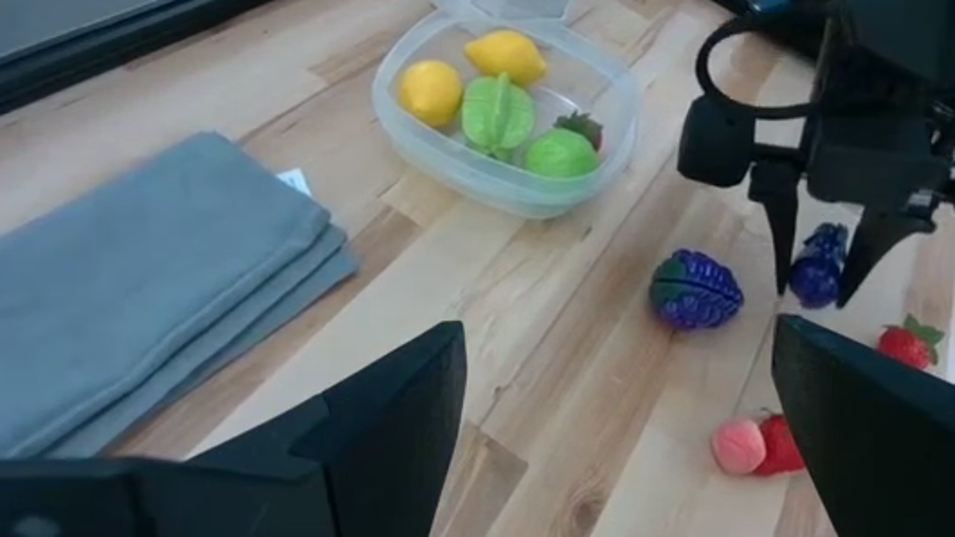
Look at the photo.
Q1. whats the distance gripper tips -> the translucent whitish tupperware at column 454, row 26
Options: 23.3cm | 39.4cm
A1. 39.4cm

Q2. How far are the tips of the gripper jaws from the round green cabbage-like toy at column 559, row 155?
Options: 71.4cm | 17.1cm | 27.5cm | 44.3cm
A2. 27.5cm

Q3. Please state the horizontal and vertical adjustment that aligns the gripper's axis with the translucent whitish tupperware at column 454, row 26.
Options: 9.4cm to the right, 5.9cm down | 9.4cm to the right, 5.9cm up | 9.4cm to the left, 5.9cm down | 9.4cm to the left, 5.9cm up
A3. 9.4cm to the left, 5.9cm up

